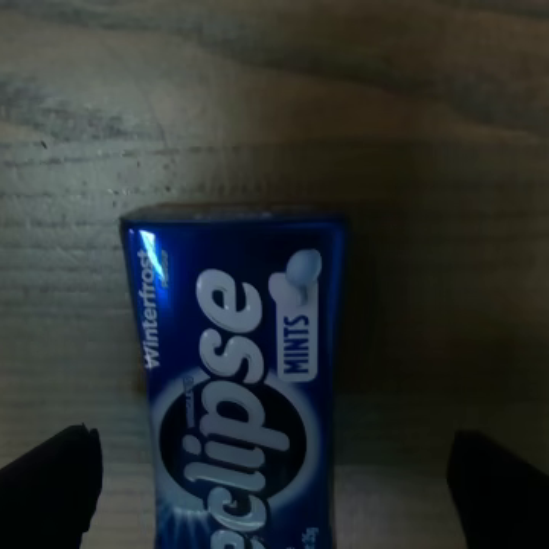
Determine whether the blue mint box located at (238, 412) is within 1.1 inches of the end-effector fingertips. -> yes
